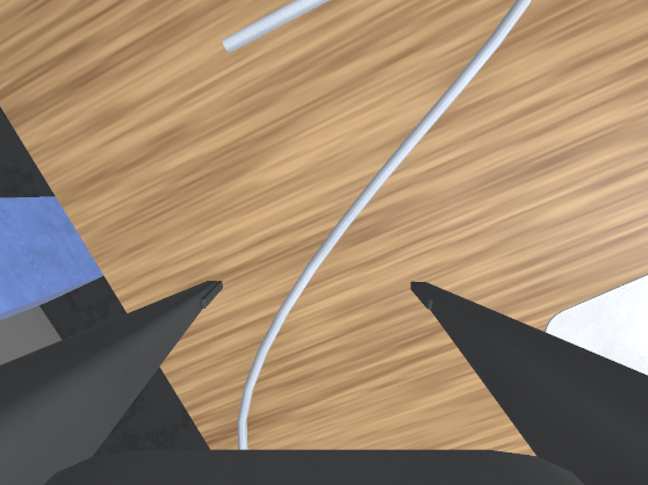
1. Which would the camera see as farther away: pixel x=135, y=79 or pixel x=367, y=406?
pixel x=367, y=406
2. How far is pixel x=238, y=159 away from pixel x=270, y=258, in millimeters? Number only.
57
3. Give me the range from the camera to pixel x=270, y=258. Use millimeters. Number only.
159
